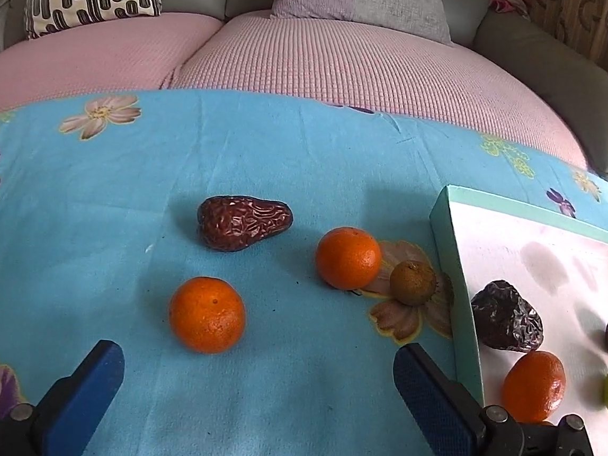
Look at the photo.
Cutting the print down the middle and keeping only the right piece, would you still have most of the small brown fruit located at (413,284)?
Yes.
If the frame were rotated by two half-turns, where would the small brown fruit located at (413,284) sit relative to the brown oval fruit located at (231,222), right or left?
Right.
